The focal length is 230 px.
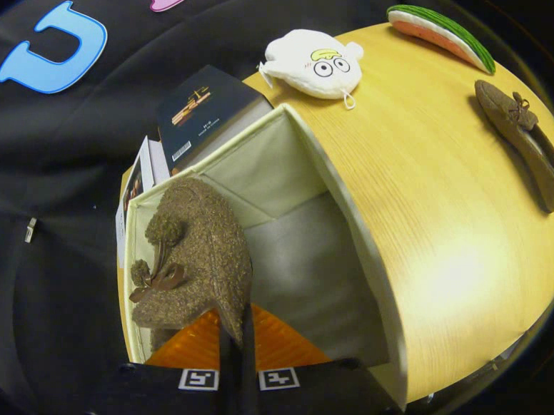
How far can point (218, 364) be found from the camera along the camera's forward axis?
7.3cm

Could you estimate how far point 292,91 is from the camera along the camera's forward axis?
427 millimetres

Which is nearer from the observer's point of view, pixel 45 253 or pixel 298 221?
pixel 298 221

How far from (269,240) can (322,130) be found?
0.216 m

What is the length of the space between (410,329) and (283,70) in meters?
0.450

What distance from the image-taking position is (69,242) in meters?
0.642

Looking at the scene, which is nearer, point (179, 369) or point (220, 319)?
point (179, 369)

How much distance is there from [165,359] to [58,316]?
2.823 feet

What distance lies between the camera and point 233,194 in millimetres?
247

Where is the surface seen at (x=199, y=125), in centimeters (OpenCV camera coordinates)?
(-10.7, -13.6, 30.4)

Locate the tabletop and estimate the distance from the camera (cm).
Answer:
[440, 234], 22.6 cm

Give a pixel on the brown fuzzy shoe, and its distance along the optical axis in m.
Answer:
(193,254), 0.135 m

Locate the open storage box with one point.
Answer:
(340, 184)

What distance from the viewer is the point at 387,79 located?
1.098 ft

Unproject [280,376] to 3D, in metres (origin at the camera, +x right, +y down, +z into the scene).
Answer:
(0.004, 0.068, 0.062)

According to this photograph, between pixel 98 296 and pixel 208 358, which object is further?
pixel 98 296

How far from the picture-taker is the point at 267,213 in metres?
0.312

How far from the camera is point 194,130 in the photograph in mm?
305

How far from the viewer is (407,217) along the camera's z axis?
25.4cm

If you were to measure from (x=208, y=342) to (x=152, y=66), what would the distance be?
2.273 ft
